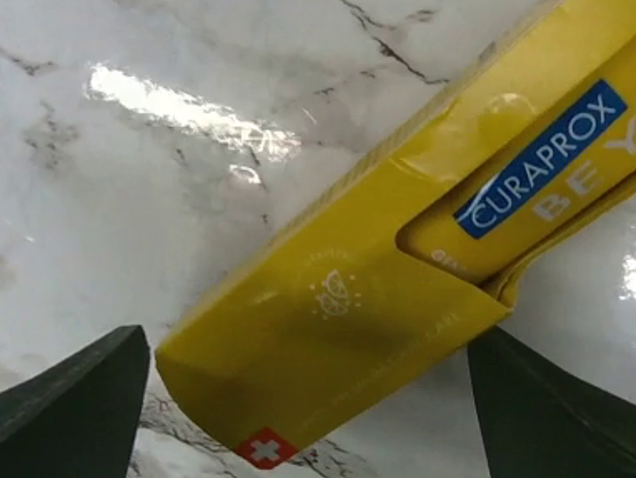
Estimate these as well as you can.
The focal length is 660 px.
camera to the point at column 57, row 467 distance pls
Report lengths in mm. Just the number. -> 102
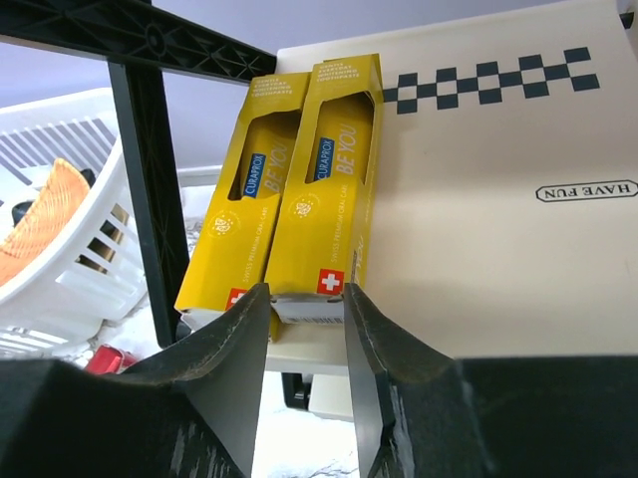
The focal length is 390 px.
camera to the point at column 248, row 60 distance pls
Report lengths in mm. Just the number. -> 266
